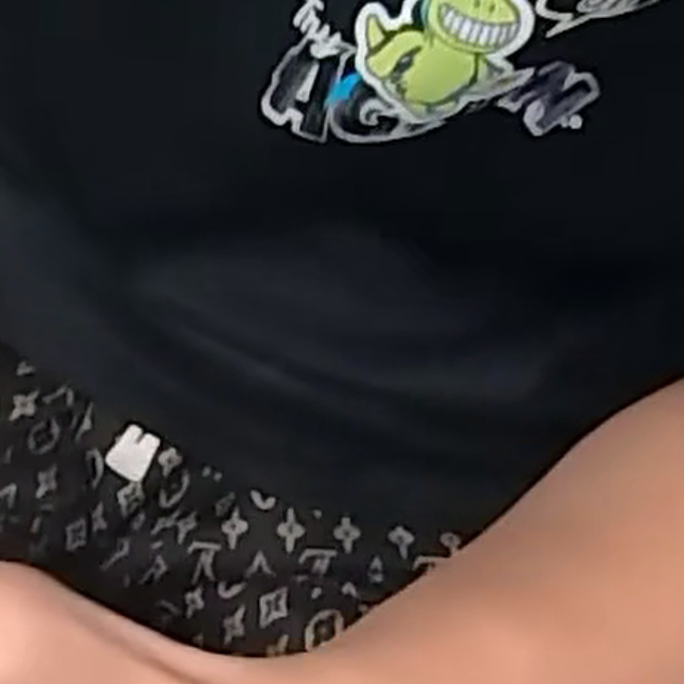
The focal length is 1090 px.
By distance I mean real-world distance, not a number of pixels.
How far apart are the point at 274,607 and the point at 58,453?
10.9 cm

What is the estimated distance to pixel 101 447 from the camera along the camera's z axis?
16.42 inches

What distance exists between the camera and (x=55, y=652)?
195 mm

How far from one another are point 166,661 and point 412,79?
0.480 feet

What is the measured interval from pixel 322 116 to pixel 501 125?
2.18 inches

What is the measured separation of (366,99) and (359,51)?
0.01 m

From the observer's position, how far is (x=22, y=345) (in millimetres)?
397

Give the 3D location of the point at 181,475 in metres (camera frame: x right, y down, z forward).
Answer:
(-0.065, 0.054, 0.432)

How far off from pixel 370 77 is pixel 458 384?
0.460 ft

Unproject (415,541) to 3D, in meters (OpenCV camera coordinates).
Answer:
(0.027, 0.076, 0.413)

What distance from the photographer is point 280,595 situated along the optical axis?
0.41 m

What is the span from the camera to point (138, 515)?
0.43m

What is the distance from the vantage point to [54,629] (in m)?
0.20

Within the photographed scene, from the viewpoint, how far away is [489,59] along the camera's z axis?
259mm

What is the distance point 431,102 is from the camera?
27.5 centimetres

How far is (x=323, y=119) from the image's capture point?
0.28 m

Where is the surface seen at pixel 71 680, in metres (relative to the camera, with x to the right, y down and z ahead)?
(-0.050, 0.063, 0.192)

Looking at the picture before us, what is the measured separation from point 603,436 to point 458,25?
0.421 ft
